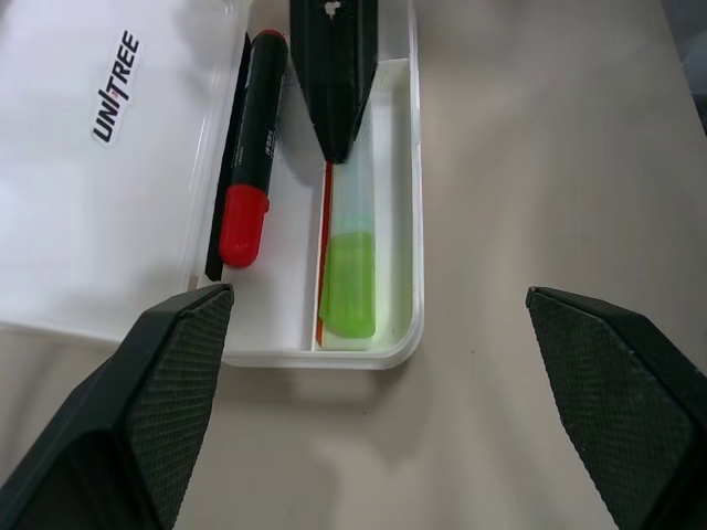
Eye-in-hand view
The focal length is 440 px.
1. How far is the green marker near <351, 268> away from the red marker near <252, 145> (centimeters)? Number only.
6.2
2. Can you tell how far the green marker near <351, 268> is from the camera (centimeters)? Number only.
15.0
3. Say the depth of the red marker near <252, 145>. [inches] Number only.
6.5
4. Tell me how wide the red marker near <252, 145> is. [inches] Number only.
0.6
